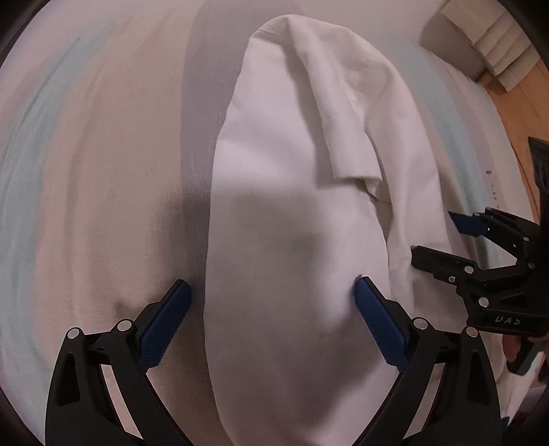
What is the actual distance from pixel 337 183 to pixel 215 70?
5.51 inches

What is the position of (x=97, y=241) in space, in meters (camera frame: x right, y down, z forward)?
(-0.109, 0.010, 0.098)

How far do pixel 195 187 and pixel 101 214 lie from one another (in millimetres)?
67

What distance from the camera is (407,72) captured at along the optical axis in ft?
0.690

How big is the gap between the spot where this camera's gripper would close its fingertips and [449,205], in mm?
190

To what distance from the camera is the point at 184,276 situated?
0.106 m

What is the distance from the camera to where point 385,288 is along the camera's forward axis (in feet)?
0.389

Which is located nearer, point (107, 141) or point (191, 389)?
point (191, 389)

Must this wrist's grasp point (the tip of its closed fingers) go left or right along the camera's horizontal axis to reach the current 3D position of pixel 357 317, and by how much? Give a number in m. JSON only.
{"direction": "right", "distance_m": 0.049}

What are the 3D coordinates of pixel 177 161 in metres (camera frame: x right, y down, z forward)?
(-0.060, -0.041, 0.119)

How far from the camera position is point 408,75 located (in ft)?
0.679

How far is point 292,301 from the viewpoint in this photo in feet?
0.352

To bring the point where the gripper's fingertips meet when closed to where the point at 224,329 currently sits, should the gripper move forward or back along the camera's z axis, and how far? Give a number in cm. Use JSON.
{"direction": "back", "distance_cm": 2.9}

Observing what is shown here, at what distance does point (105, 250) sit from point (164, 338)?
0.069 m

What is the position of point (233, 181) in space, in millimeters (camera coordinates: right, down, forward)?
(-22, -25, 114)

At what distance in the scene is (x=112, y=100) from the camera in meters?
0.119

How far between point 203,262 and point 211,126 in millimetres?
90

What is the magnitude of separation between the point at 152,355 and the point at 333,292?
0.308 feet

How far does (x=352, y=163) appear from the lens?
10.5cm

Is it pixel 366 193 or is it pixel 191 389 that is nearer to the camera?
pixel 191 389

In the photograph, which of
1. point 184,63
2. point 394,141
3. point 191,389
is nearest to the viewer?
point 191,389

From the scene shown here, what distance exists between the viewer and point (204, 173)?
0.121 metres

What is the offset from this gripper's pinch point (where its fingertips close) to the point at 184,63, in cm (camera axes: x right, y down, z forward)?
(-8.1, -18.3, 0.7)

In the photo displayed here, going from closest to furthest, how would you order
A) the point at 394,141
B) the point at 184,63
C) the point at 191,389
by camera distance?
the point at 191,389 < the point at 394,141 < the point at 184,63

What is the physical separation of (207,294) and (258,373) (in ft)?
0.173

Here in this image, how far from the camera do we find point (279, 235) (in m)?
0.113

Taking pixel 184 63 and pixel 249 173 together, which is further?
pixel 184 63
